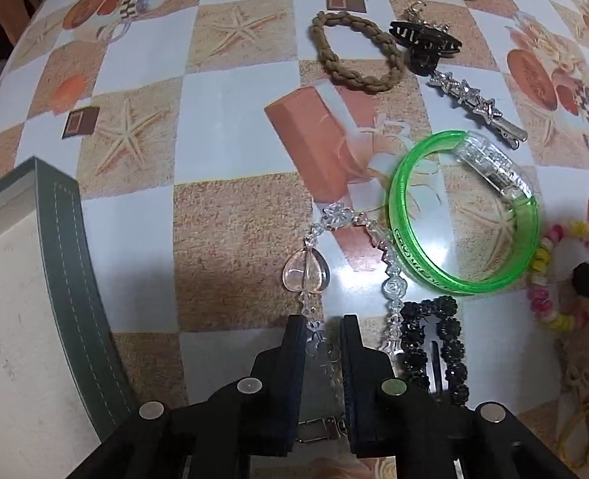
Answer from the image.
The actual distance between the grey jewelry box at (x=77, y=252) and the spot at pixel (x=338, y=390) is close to 5 inches.
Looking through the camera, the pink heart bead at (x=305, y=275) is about 5 inches away.
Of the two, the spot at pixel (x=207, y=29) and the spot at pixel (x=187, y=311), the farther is the spot at pixel (x=207, y=29).
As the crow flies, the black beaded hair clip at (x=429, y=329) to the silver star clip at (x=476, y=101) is 5 inches.
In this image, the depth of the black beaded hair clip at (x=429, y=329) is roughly 5 inches.
